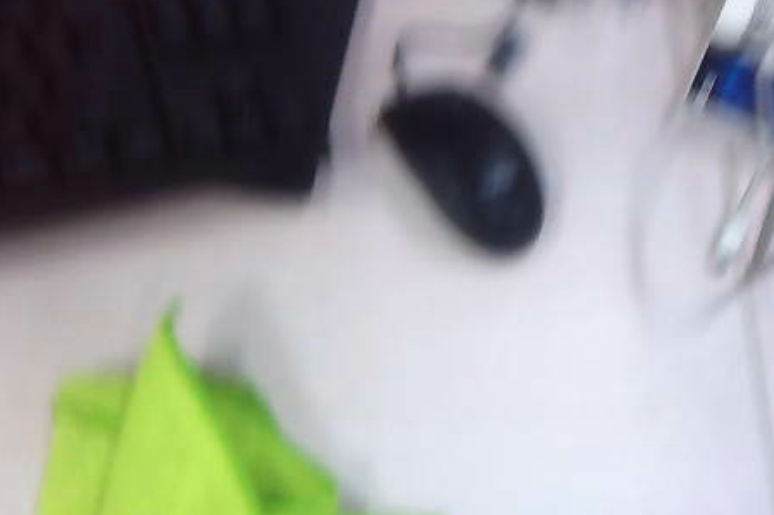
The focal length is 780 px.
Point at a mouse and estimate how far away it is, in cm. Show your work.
Pixel: (476, 169)
Edges: (421, 92), (529, 243)
Size in the image = sqrt((529 - 421)**2 + (243 - 92)**2) = 186 px
Physical size ~ 9.8 cm
Depth = focal length * physical size / size in the image = 780 * 9.8 / 186 = 41.1 cm
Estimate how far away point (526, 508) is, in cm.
35.9
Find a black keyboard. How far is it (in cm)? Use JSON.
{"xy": [128, 52], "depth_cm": 36.1}
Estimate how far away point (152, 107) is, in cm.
35.7
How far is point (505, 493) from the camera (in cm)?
36.0
